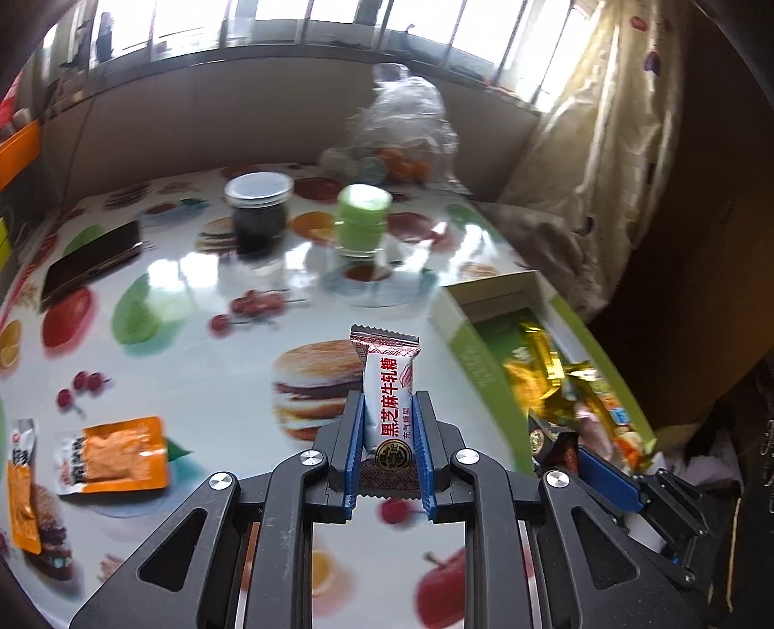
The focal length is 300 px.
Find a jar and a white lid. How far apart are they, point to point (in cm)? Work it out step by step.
Jar: pixel (361, 217), depth: about 27.3 cm
White lid: pixel (254, 188), depth: about 25.9 cm
Offset across the image: about 11.6 cm
Depth offset = 27.3 - 25.9 = 1.4 cm
Total distance = sqrt(offset across the image^2 + depth offset^2) = sqrt(11.6^2 + 1.4^2) = 11.7 cm
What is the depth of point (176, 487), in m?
0.136
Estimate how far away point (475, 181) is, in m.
0.643
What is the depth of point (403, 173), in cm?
44.6
